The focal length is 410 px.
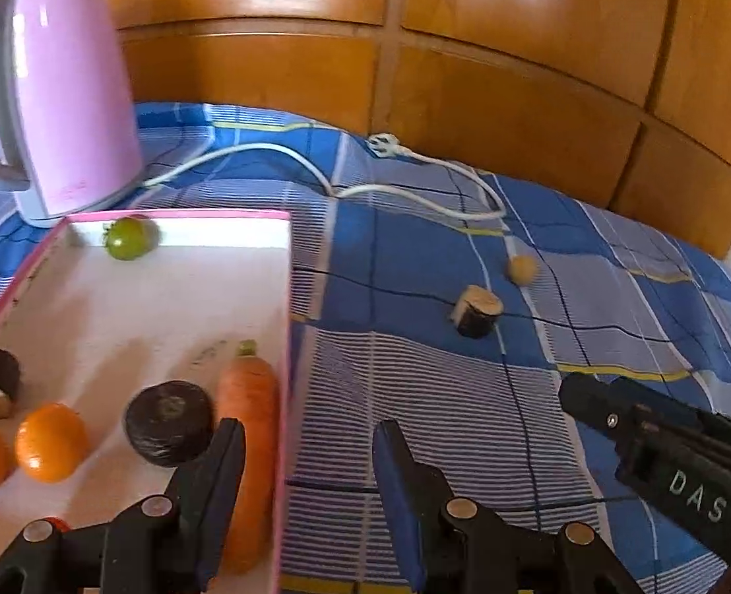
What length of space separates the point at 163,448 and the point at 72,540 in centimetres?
9.6

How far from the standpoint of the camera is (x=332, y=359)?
0.231m

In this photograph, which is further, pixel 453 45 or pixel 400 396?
pixel 453 45

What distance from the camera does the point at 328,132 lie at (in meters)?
0.449

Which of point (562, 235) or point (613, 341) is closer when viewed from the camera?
point (613, 341)

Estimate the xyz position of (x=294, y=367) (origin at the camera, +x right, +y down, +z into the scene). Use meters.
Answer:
(-0.039, 0.039, 0.219)

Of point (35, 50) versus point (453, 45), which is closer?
point (35, 50)

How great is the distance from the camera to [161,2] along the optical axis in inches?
13.67

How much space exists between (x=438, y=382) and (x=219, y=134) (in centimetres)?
39.4

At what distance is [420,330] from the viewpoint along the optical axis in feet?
0.869

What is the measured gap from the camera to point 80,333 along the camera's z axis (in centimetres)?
20.4

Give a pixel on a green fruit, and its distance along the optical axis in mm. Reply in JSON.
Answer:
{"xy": [129, 237], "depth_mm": 249}

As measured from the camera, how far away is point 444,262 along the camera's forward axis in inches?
12.78

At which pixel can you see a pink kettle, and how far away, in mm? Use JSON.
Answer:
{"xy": [47, 88], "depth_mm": 212}

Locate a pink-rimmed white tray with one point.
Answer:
[280,286]

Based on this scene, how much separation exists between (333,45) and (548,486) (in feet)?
1.550

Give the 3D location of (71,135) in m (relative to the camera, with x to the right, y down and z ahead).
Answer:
(-0.235, -0.140, 0.250)

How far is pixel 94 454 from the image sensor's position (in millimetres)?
152

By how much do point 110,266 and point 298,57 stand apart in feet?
1.080

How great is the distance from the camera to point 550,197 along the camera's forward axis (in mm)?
471

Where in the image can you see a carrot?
[248,411]
